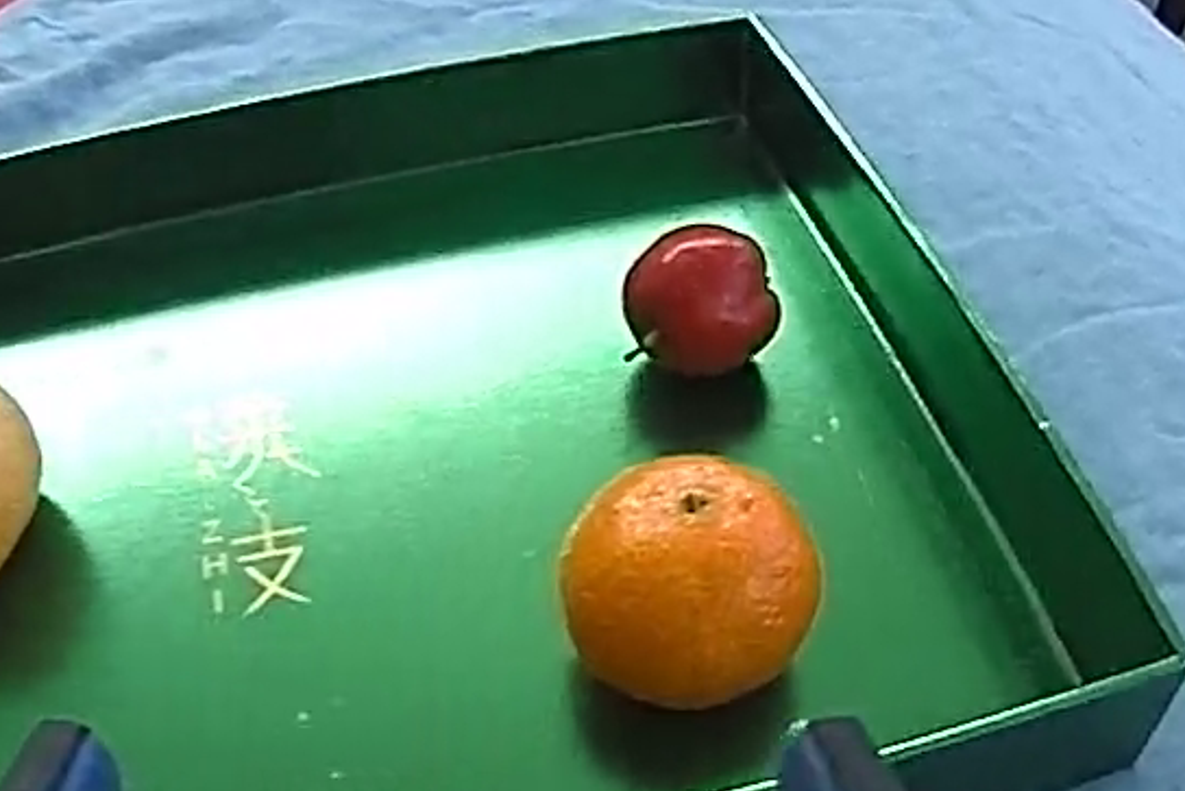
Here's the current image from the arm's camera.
1. Is a gripper opening of 14mm too small to fit around the small red apple? Yes or no?
yes
2. Moving the small red apple toward the green tray at [310, 343]: is that a move to the left or to the right in this view?
left
